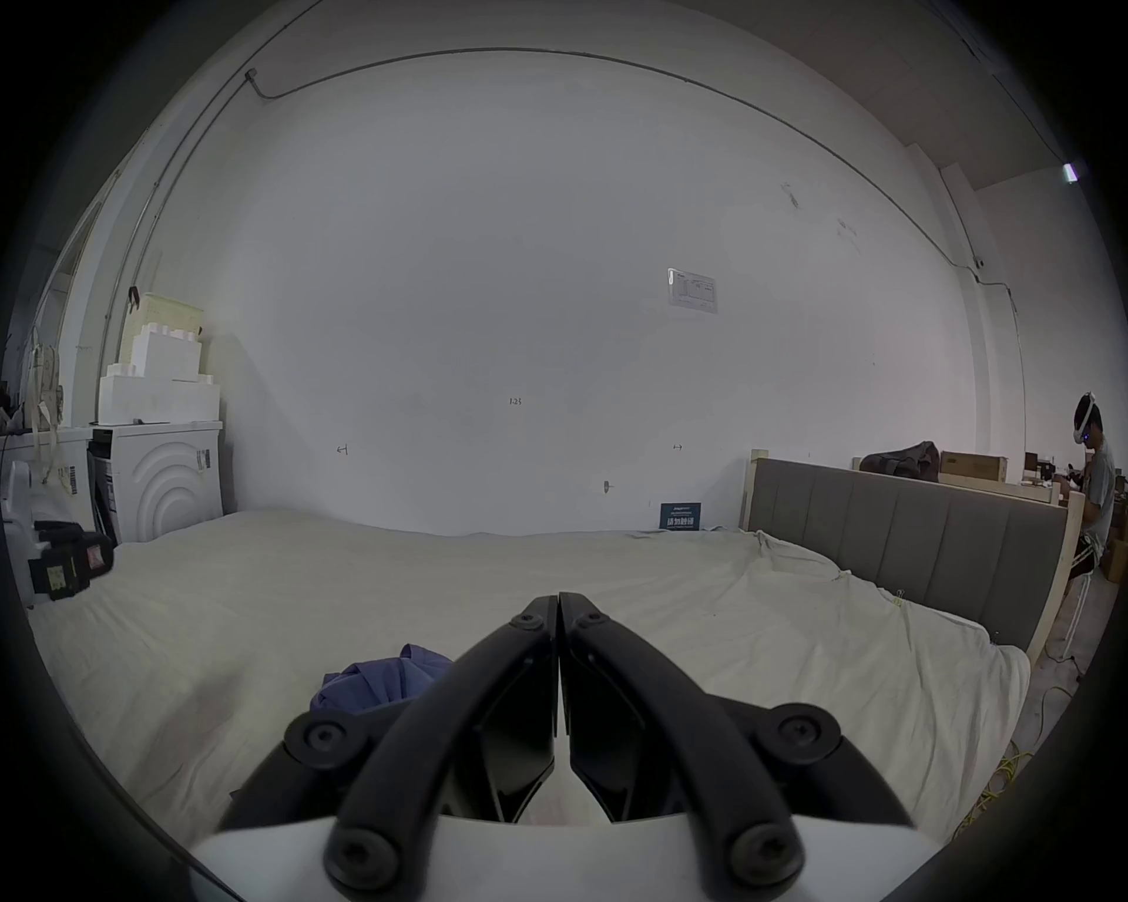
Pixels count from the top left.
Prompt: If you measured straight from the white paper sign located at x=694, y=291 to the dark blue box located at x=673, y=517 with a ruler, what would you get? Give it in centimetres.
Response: Looks like 91.4 cm.

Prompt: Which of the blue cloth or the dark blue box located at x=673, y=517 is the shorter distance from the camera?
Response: The blue cloth is the nearer one.

